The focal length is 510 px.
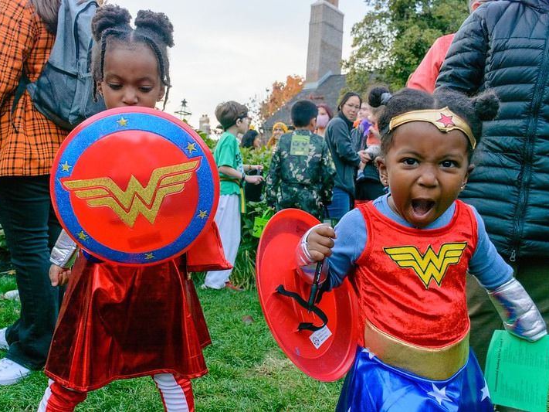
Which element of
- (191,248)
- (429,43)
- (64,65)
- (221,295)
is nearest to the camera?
(191,248)

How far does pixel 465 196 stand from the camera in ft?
7.69

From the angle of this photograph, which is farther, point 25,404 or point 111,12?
point 25,404

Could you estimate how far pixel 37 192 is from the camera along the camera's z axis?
8.69 ft

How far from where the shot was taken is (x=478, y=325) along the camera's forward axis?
2.36 m

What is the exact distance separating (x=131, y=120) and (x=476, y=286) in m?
1.67

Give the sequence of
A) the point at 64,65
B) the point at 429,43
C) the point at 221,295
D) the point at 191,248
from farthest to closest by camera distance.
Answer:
the point at 429,43 → the point at 221,295 → the point at 64,65 → the point at 191,248

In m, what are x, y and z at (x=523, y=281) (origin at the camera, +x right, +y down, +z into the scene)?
(1.15, 0.35, 2.35)

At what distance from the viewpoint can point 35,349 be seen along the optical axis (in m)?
2.85

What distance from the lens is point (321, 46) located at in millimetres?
33140

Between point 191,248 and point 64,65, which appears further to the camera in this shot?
point 64,65

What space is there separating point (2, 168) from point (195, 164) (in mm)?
1342

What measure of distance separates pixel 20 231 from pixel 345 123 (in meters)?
3.59

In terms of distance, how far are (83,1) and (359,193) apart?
3706mm

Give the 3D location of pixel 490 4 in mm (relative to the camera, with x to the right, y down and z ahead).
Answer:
(989, -922, 2321)

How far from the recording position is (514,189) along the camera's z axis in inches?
86.8

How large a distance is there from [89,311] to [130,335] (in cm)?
18

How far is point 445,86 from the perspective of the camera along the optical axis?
2271 millimetres

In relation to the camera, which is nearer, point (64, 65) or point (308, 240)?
point (308, 240)

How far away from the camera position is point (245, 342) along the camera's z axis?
3.75m

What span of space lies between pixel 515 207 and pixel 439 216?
0.64 meters

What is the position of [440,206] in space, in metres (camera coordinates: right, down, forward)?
(0.55, 0.00, 1.69)

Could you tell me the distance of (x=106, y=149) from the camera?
1636mm
